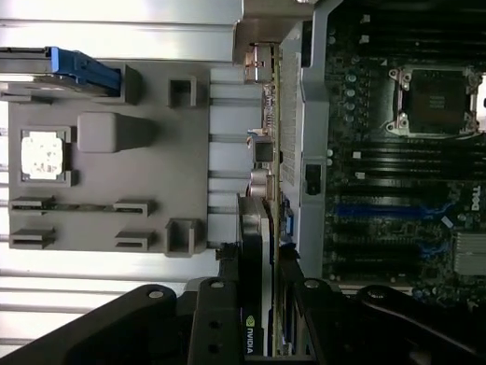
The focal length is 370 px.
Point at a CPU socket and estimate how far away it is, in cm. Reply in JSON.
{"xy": [434, 96], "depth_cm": 38.0}
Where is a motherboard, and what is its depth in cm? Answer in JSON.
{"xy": [431, 194], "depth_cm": 38.5}
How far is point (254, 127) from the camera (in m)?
0.403
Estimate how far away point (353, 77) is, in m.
0.374
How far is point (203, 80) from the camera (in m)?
0.396
